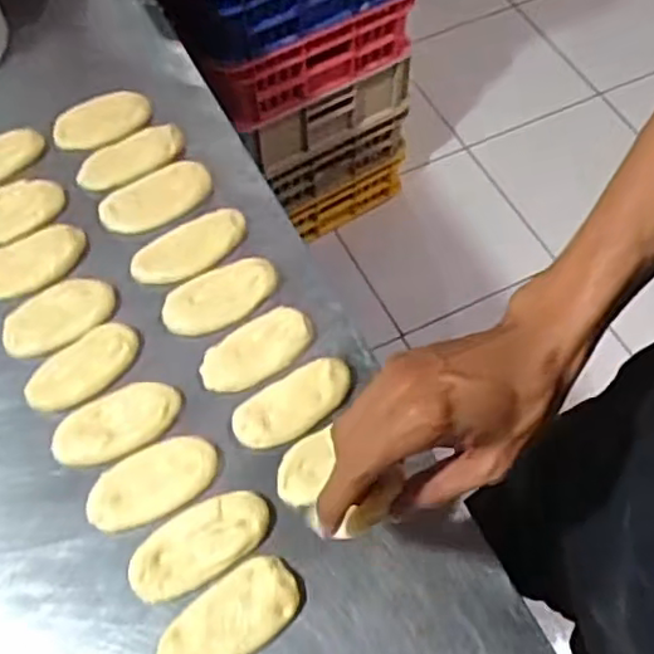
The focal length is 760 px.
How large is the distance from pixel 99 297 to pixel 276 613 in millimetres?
311

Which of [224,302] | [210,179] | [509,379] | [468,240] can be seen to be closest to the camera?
[509,379]

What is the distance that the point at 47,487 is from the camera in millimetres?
601

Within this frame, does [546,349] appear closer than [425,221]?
Yes

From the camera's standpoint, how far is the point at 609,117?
1.914 meters

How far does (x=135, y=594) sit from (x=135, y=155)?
409 millimetres

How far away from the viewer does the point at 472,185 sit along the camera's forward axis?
71.59 inches

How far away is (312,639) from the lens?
524mm

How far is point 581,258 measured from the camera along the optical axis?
1.349 feet

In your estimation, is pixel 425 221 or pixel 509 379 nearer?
pixel 509 379

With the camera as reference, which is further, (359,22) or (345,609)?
(359,22)

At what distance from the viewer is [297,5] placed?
1237 millimetres

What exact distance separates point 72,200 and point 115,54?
221mm

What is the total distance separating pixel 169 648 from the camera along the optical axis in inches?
20.49

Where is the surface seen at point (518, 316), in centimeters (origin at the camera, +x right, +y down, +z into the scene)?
(10.7, -0.6, 41.6)

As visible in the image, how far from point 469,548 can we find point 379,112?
3.752ft

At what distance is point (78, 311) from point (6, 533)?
0.189 metres

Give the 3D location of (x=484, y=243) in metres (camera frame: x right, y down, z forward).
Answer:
(0.361, -0.190, 1.724)

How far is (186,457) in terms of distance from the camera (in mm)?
590

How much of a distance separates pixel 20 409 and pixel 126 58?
42.4cm

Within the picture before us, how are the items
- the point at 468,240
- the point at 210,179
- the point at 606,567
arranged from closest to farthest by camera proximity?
the point at 606,567 → the point at 210,179 → the point at 468,240

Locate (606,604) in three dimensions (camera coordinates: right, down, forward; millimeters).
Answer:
(181, 179, 473)

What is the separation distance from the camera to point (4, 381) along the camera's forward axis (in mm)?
652
